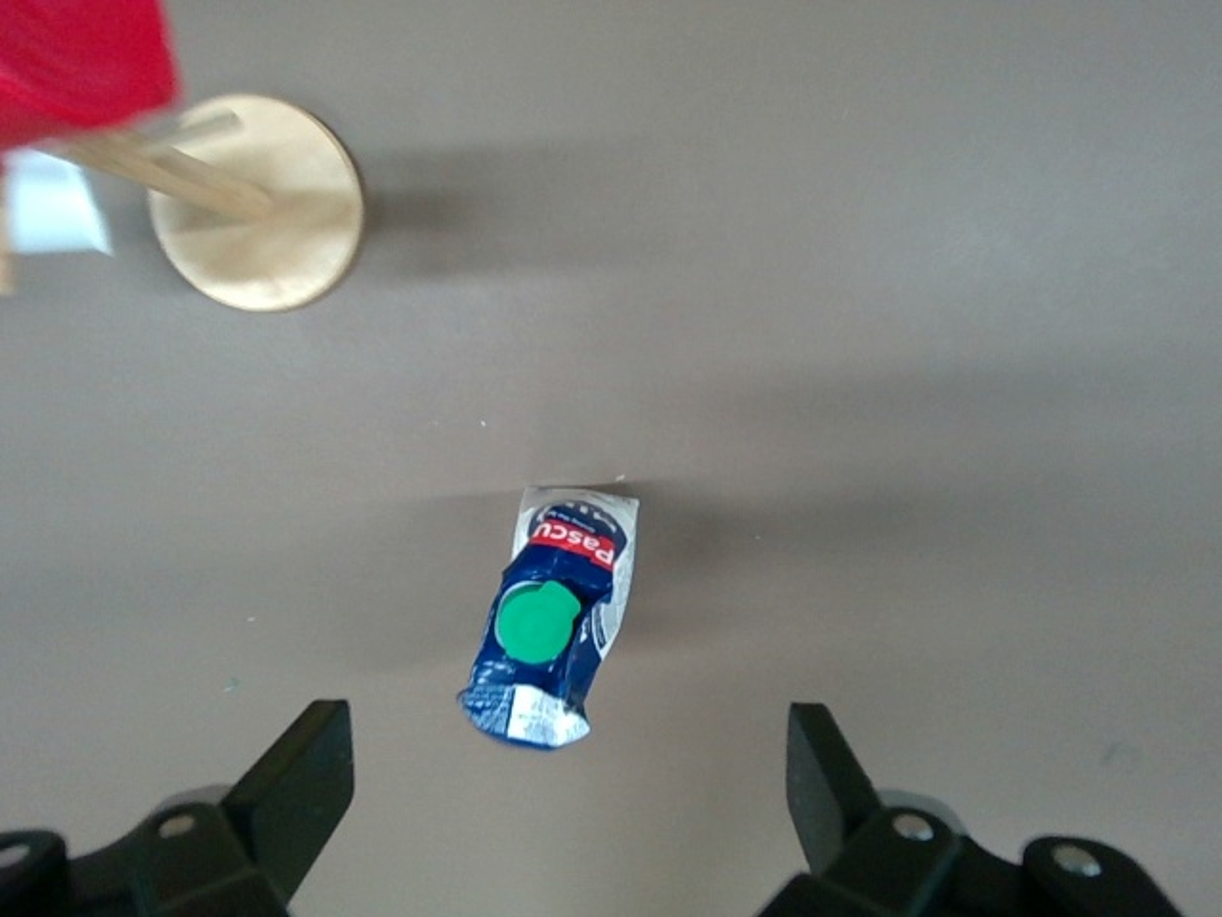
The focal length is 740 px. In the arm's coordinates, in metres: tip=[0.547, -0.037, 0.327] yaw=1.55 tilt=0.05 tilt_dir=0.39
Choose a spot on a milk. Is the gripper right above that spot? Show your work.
Milk: at (554, 616)
Going straight down, the gripper lands at: (586, 566)
Error right in the picture ≈ -0.013 m
Error up in the picture ≈ -0.017 m
Picture right, in the arm's axes = (cos(yaw), sin(yaw)) = (cos(1.55), sin(1.55)) = (0.021, 1.000)
Picture up, in the arm's axes = (-sin(yaw), cos(yaw)) = (-1.000, 0.021)
Move = error right · picture right + error up · picture up = -0.013 · (0.021, 1.000) + (-0.017) · (-1.000, 0.021) = (0.017, -0.013) m
New position = tip + move = (0.547, -0.037) + (0.017, -0.013) = (0.564, -0.050) m
Distance to move = √(0.017² + (-0.013)²) = 0.021 m
Lined up (within 0.02 m)? 0.021 ≥ 0.02, so no
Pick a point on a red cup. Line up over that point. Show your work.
Red cup: at (77, 69)
Going straight down, the gripper lands at: (586, 566)
Error right in the picture ≈ -0.119 m
Error up in the picture ≈ 0.160 m
Picture right, in the arm's axes = (cos(yaw), sin(yaw)) = (cos(1.55), sin(1.55)) = (0.021, 1.000)
Picture up, in the arm's axes = (-sin(yaw), cos(yaw)) = (-1.000, 0.021)
Move = error right · picture right + error up · picture up = -0.119 · (0.021, 1.000) + 0.160 · (-1.000, 0.021) = (-0.162, -0.116) m
New position = tip + move = (0.547, -0.037) + (-0.162, -0.116) = (0.385, -0.153) m
Distance to move = √((-0.162)² + (-0.116)²) = 0.199 m
Lined up already (within 0.02 m)? 0.199 ≥ 0.02, so no
